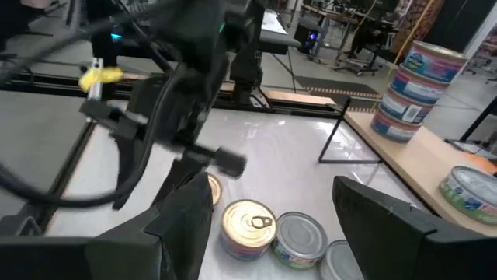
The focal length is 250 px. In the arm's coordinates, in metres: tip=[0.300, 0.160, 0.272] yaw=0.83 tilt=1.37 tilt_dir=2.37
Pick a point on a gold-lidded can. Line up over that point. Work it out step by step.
Gold-lidded can: at (248, 226)
Spot straight below the gripper: below the picture
Error right in the picture ≈ 0.026 m
Error up in the picture ≈ 0.166 m
Picture right, in the arm's axes = (cos(yaw), sin(yaw)) = (cos(0.83), sin(0.83)) = (0.675, 0.738)
Picture up, in the arm's axes = (-sin(yaw), cos(yaw)) = (-0.738, 0.675)
Move = error right · picture right + error up · picture up = 0.026 · (0.675, 0.738) + 0.166 · (-0.738, 0.675) = (-0.105, 0.131) m
Goal = tip + move = (0.300, 0.160) + (-0.105, 0.131) = (0.195, 0.291) m
Distance to move = √((-0.105)² + 0.131²) = 0.168 m
Lined up before the move (within 0.02 m)? 0.168 ≥ 0.02, so no
